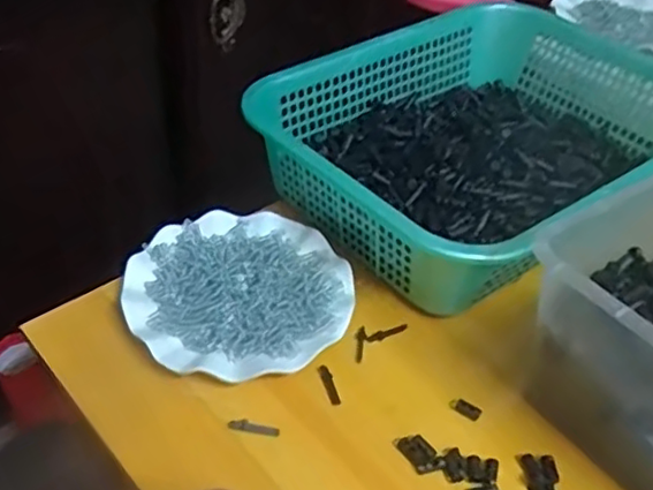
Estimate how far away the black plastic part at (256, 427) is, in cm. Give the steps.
Edges: (228, 422), (279, 433)
Physical span ≈ 3.8 cm
Span in pixels = √((279 - 228)² + (433 - 422)²) = 52 px
Focal length ≈ 710 px
Depth = focal length · physical span / span in pixels = 710 · 3.8 / 52 = 51.9 cm
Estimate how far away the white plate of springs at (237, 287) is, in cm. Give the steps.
Edges: (120, 297), (355, 297)
Physical span ≈ 19.6 cm
Span in pixels = 355 - 120 = 235 px
Depth = focal length · physical span / span in pixels = 710 · 19.6 / 235 = 59.2 cm
